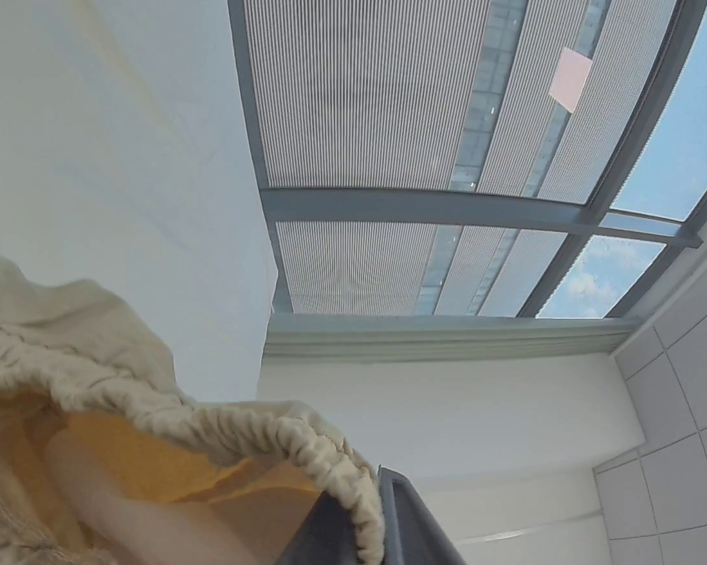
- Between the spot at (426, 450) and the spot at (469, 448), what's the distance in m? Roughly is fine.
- 0.3 meters
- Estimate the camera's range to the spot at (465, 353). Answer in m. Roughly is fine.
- 2.1 meters
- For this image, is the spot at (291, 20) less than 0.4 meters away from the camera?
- no
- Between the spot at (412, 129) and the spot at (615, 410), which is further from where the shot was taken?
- the spot at (615, 410)
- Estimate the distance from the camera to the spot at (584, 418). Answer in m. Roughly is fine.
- 2.0 meters
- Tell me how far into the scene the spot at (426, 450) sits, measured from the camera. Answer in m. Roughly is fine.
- 1.9 meters
